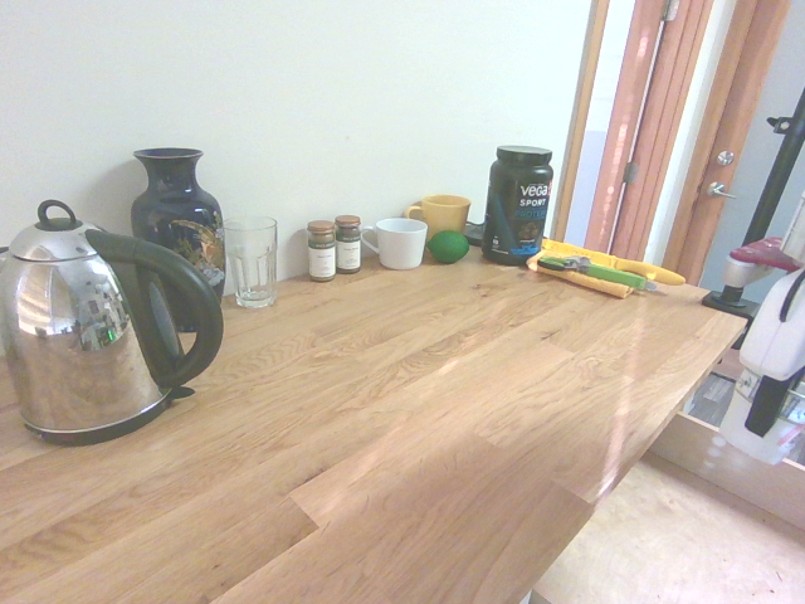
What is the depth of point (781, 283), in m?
0.36
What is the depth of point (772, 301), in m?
0.36
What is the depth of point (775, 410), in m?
0.45
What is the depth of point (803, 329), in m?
0.35
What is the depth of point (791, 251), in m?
0.40
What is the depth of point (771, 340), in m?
0.37
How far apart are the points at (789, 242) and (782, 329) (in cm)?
9.1
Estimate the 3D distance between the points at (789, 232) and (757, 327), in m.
0.10
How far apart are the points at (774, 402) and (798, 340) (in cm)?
12.7
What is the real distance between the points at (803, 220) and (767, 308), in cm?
8.7
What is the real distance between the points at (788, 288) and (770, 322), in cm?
2.8
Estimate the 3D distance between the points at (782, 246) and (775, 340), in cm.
10.1
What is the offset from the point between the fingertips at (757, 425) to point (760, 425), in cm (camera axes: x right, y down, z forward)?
-0.4, -0.2, -0.9
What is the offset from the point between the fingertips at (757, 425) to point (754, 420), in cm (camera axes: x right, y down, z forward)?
-0.8, -0.6, -0.6
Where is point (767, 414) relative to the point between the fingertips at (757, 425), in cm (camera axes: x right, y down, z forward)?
-0.4, -1.5, -1.9
